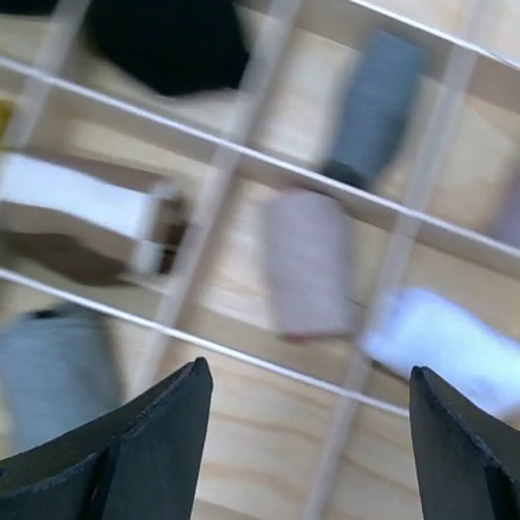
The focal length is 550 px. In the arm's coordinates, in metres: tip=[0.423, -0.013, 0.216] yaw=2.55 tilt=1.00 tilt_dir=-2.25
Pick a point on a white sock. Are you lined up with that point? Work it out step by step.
White sock: at (424, 329)
Where the gripper would land if it went straight down: (283, 374)
Offset right in the picture ≈ 0.074 m
Offset up in the picture ≈ 0.026 m
Picture right, in the arm's axes = (cos(yaw), sin(yaw)) = (cos(2.55), sin(2.55)) = (-0.830, 0.558)
Picture up, in the arm's axes = (-sin(yaw), cos(yaw)) = (-0.558, -0.830)
Move = offset right × picture right + offset up × picture up = 0.074 × (-0.830, 0.558) + 0.026 × (-0.558, -0.830) = (-0.076, 0.020) m
New position = tip + move = (0.423, -0.013) + (-0.076, 0.020) = (0.347, 0.007) m
Distance to move = √((-0.076)² + 0.020²) = 0.079 m
Lined up (within 0.02 m)? 0.079 ≥ 0.02, so no
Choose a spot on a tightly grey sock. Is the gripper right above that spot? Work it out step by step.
Tightly grey sock: at (378, 104)
Where the gripper would land if it went straight down: (283, 374)
Offset right in the picture ≈ 0.050 m
Offset up in the picture ≈ 0.157 m
Picture right, in the arm's axes = (cos(yaw), sin(yaw)) = (cos(2.55), sin(2.55)) = (-0.830, 0.558)
Picture up, in the arm's axes = (-sin(yaw), cos(yaw)) = (-0.558, -0.830)
Move = offset right × picture right + offset up × picture up = 0.050 × (-0.830, 0.558) + 0.157 × (-0.558, -0.830) = (-0.129, -0.102) m
New position = tip + move = (0.423, -0.013) + (-0.129, -0.102) = (0.294, -0.115) m
Distance to move = √((-0.129)² + (-0.102)²) = 0.164 m
Lined up (within 0.02 m)? 0.164 ≥ 0.02, so no
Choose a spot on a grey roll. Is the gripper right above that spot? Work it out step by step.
Grey roll: at (51, 355)
Where the gripper would land if it went straight down: (283, 374)
Offset right in the picture ≈ -0.124 m
Offset up in the picture ≈ 0.008 m
Picture right, in the arm's axes = (cos(yaw), sin(yaw)) = (cos(2.55), sin(2.55)) = (-0.830, 0.558)
Picture up, in the arm's axes = (-sin(yaw), cos(yaw)) = (-0.558, -0.830)
Move = offset right × picture right + offset up × picture up = -0.124 × (-0.830, 0.558) + 0.008 × (-0.558, -0.830) = (0.098, -0.076) m
New position = tip + move = (0.423, -0.013) + (0.098, -0.076) = (0.521, -0.089) m
Distance to move = √(0.098² + (-0.076)²) = 0.124 m
Lined up (within 0.02 m)? 0.124 ≥ 0.02, so no
